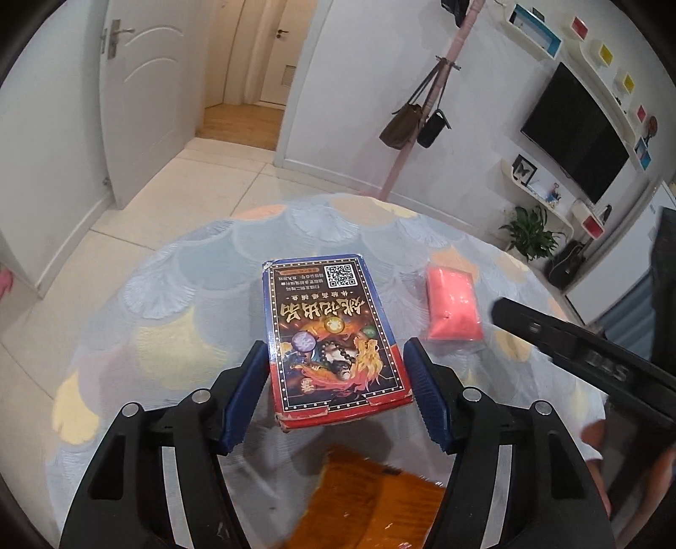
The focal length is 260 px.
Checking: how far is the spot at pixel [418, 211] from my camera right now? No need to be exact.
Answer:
I'd say 173 cm.
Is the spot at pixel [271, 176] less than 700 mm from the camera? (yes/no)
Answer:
no
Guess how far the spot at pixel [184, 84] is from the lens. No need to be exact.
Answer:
It's 114 cm away.
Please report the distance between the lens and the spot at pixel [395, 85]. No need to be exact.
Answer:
It's roughly 111 cm from the lens.
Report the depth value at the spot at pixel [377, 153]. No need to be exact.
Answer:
146 cm, roughly.
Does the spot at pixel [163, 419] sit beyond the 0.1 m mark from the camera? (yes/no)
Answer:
no
